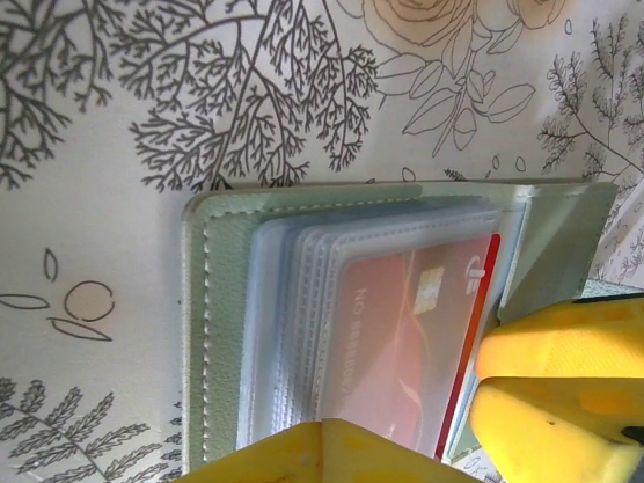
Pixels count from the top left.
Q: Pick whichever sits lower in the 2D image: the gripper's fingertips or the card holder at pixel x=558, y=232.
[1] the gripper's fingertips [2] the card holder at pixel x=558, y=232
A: 1
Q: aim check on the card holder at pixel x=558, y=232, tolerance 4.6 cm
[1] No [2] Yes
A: 1
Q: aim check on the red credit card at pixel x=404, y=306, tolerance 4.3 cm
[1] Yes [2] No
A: 1
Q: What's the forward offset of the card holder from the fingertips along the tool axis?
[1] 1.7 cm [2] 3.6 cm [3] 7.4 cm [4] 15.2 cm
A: 3
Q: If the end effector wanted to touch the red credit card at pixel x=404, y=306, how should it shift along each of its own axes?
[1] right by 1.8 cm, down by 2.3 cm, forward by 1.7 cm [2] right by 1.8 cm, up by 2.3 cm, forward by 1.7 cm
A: 2
